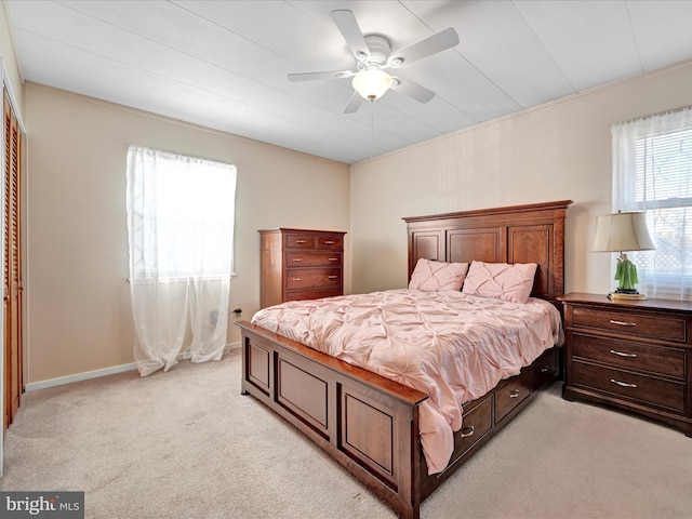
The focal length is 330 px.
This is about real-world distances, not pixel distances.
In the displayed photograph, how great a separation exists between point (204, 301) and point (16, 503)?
92.6 inches

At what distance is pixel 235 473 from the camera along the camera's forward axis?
178cm

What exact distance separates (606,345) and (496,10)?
7.89 feet

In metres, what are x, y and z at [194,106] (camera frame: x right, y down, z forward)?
(-1.50, -1.51, 3.25)

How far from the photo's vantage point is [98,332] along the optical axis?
3.16 m

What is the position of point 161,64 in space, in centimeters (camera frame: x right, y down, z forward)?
(-141, -149, 252)

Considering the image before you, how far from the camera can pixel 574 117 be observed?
3068mm

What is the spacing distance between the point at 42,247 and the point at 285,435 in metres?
2.68

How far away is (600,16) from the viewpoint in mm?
2021

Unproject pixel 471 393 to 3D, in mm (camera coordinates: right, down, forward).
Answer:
(651, 690, 1700)

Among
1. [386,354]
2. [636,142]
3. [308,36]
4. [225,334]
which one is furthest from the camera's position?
[225,334]

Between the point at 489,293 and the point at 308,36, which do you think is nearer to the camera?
the point at 308,36

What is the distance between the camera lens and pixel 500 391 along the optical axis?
2047 millimetres

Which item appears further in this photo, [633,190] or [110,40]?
[633,190]

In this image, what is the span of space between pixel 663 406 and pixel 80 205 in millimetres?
4872

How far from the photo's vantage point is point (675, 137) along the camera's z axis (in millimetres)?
2539

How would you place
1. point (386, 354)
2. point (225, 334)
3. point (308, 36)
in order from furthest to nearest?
point (225, 334) > point (308, 36) > point (386, 354)

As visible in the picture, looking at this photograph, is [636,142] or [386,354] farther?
[636,142]

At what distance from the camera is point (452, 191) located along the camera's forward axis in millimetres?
4031

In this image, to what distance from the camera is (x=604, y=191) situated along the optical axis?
9.52 ft

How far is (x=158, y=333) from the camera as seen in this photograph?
11.1ft

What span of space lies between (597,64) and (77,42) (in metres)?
3.80

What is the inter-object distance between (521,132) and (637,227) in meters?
1.49
